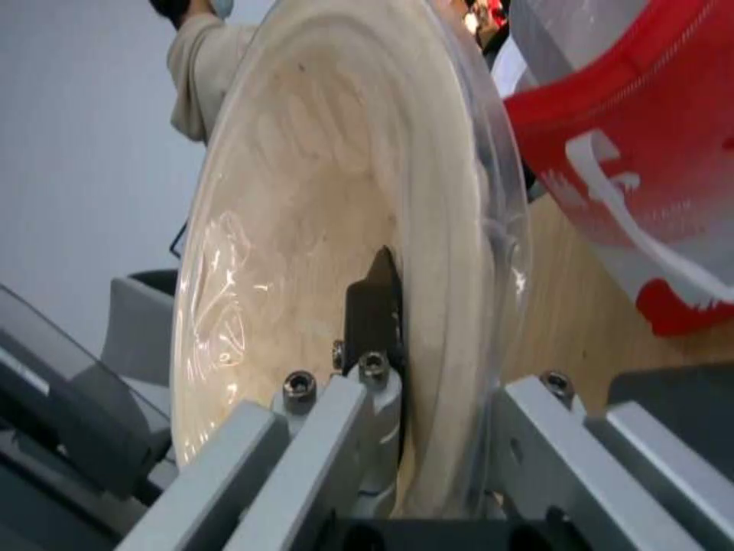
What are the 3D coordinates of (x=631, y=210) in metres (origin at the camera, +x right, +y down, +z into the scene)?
(0.211, -0.039, 0.295)

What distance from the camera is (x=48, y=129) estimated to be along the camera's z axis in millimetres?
2430

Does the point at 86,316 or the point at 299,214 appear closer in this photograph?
the point at 299,214

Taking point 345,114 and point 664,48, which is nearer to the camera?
point 345,114

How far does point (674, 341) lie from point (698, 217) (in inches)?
6.48

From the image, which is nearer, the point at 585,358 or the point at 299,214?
the point at 299,214

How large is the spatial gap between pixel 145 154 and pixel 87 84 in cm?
51.5

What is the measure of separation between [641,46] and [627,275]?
21.7 centimetres

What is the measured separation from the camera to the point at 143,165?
8.499 ft

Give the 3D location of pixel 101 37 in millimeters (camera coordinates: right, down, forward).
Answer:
(-1891, -1265, 2614)

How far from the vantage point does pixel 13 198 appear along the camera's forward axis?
7.592 feet

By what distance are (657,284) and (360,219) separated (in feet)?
1.119

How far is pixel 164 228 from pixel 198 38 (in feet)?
6.299

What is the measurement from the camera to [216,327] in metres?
0.204

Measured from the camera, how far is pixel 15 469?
512mm

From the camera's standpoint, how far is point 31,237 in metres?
2.318

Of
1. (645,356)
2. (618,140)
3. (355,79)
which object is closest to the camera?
(355,79)

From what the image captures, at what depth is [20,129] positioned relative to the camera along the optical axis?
2378mm

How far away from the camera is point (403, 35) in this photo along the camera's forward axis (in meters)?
0.113

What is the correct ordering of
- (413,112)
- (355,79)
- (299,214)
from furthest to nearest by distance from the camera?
1. (299,214)
2. (355,79)
3. (413,112)

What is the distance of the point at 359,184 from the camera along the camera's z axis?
0.555 feet

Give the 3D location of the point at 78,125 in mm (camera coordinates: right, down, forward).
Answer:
(-1961, -764, 2493)

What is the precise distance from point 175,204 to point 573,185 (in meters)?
2.799
